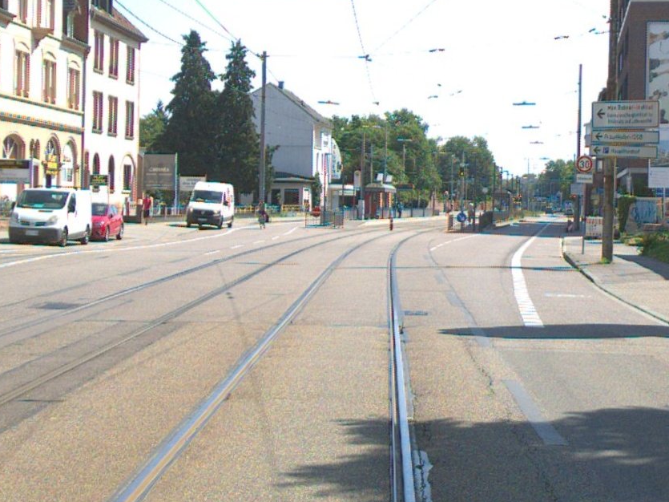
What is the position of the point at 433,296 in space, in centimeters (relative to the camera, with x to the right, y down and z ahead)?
(169, 73, 2198)

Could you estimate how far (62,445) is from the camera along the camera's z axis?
8097 mm

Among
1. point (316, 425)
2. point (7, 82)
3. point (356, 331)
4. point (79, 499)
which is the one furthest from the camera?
point (7, 82)

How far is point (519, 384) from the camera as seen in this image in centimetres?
1095

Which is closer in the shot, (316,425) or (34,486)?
(34,486)

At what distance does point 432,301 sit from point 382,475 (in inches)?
523

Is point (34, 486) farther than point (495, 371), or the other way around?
point (495, 371)

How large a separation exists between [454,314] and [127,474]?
443 inches

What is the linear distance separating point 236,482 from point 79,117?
67.4m

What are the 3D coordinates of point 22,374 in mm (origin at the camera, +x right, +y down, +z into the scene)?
(-2648, 1003, 11309)

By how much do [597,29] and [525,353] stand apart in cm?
2624

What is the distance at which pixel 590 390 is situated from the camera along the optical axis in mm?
10715

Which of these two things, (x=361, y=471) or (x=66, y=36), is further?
(x=66, y=36)

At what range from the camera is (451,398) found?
10.2m

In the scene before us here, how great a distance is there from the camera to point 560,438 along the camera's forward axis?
27.9ft

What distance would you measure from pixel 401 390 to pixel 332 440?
249cm

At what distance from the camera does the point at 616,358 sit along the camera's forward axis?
1311 cm

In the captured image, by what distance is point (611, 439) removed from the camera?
837cm

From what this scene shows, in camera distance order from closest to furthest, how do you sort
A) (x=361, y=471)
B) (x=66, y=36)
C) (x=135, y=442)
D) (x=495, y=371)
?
(x=361, y=471) → (x=135, y=442) → (x=495, y=371) → (x=66, y=36)

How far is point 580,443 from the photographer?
8368 mm

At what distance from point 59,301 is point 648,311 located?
351 inches

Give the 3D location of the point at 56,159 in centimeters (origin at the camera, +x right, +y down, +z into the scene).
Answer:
(-1453, -459, 6914)

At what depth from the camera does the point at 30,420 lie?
8929mm
